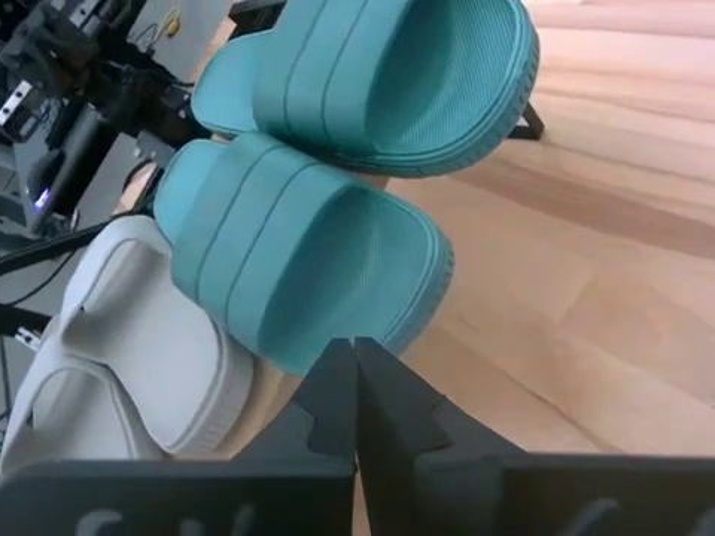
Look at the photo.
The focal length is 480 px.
### Let me know the depth of the teal slides at (313,244). Give it in centimeters. Number only.
22.2

### Give me the range from the camera to the surface at (608,212). Give it in centimeters. Number only.
33.6

### How far does the surface at (583,361) sit from the teal slides at (313,244), in centimeters? Number only.
19.7

### please estimate depth for the surface at (583,361)
Give it in centimeters. Number only.
31.3

### What's the depth of the surface at (236,221) in this frame, in centimeters? Number only.
23.6

### Is the surface at (37,210) further back in the scene than the surface at (188,428)? Yes or no?
Yes

### What's the 3D distance the surface at (188,428) to the surface at (236,221), in centimeters? Number only.
11.3

### Give the 3D distance separating the surface at (37,210) and the surface at (222,237). Give it in centimeters. Number only.
91.6

